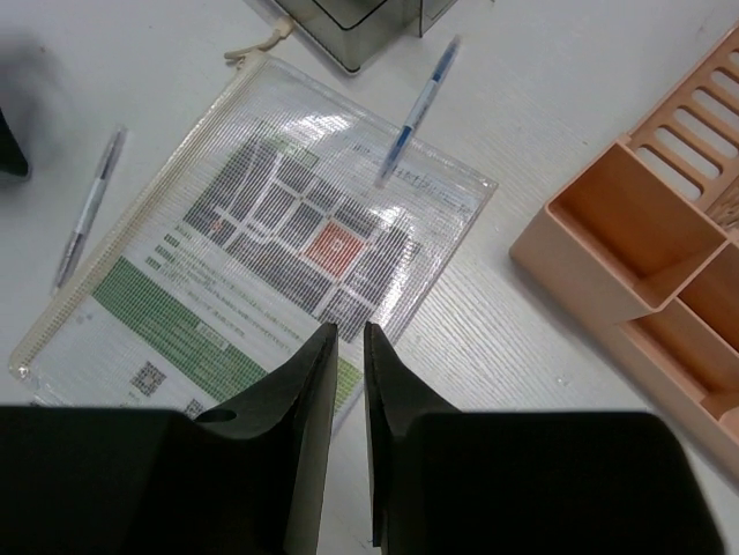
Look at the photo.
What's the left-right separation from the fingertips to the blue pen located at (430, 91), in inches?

Roughly 2.1 in to the right for the blue pen located at (430, 91).

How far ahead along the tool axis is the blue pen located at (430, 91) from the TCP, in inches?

Approx. 10.7 in.

